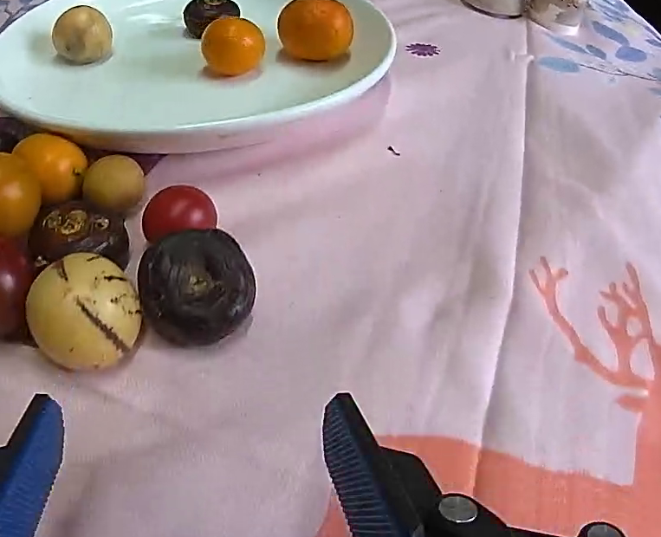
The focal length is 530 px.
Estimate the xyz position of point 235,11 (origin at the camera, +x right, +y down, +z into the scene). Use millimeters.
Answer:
(-58, -179, 338)

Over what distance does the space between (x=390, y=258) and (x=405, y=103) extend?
0.132m

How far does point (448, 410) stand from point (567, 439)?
0.157ft

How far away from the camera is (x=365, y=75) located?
0.266 meters

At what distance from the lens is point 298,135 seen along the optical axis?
274mm

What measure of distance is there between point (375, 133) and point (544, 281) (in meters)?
0.122

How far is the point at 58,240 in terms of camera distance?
0.186 meters

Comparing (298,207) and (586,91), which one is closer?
(298,207)

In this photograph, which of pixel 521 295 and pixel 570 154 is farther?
pixel 570 154

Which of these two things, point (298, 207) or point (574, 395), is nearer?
point (574, 395)

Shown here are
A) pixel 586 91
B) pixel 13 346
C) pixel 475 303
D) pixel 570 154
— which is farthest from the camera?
pixel 586 91

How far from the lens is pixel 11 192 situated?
0.177 metres

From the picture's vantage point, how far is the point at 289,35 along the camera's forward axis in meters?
0.305

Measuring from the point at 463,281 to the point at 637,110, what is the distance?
0.239 metres

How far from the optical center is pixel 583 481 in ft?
0.527

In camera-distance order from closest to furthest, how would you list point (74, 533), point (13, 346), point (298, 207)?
point (74, 533)
point (13, 346)
point (298, 207)

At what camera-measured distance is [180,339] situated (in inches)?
6.95

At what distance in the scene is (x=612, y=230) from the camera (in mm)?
244

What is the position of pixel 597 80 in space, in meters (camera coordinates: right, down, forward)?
(0.216, -0.140, 0.361)

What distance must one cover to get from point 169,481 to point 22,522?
7.0cm

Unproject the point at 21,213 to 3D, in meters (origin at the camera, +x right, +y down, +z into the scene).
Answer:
(-0.118, -0.022, 0.181)

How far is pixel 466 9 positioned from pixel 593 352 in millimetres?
373

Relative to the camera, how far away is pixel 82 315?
0.154m
